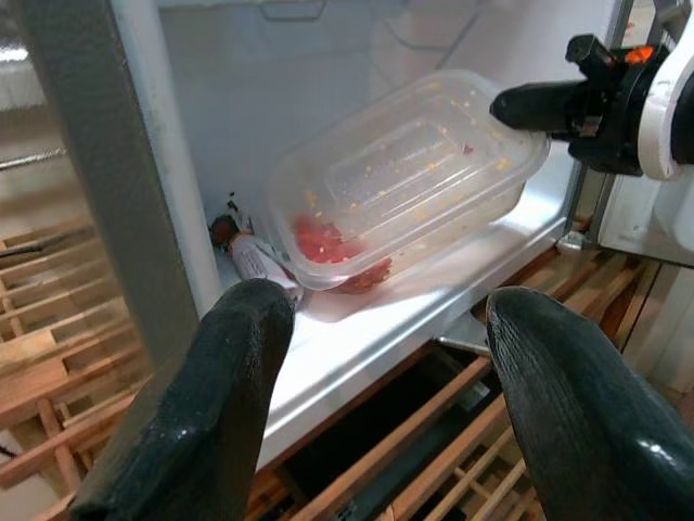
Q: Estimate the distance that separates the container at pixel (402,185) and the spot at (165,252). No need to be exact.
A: about 226 millimetres
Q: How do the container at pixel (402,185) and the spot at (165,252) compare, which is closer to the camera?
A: the spot at (165,252)
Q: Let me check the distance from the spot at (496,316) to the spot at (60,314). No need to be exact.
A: about 335 millimetres
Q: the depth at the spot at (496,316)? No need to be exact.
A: about 97 millimetres
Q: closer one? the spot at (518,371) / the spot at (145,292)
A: the spot at (518,371)
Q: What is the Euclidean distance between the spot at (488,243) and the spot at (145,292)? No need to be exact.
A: about 268 millimetres
